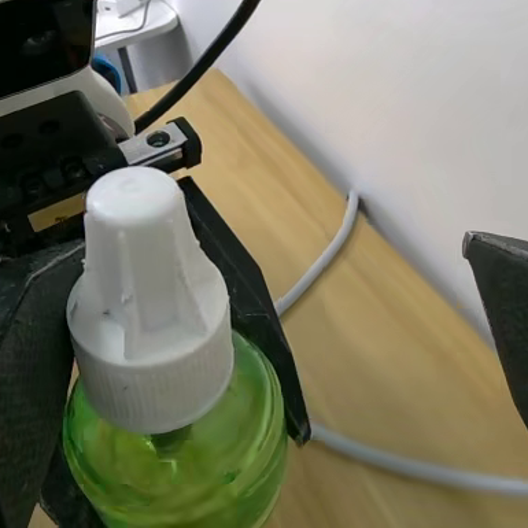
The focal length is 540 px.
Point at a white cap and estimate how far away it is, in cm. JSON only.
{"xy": [140, 288], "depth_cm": 7.7}
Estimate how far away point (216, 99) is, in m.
0.561
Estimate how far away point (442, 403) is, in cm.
31.5
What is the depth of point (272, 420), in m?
0.102
